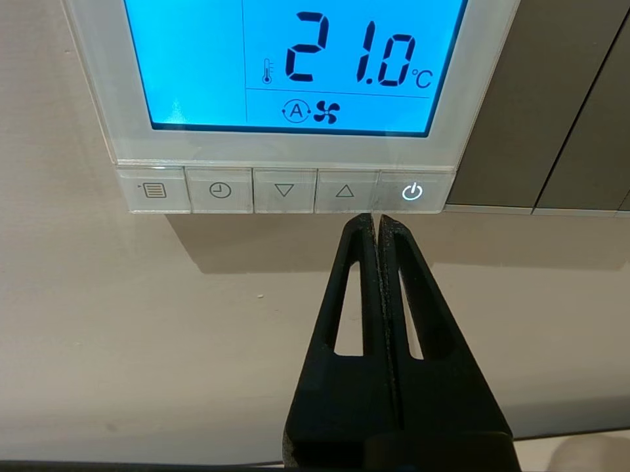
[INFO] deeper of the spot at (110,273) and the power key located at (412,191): The spot at (110,273)
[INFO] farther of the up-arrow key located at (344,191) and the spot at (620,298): The spot at (620,298)
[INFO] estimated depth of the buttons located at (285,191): 11 centimeters
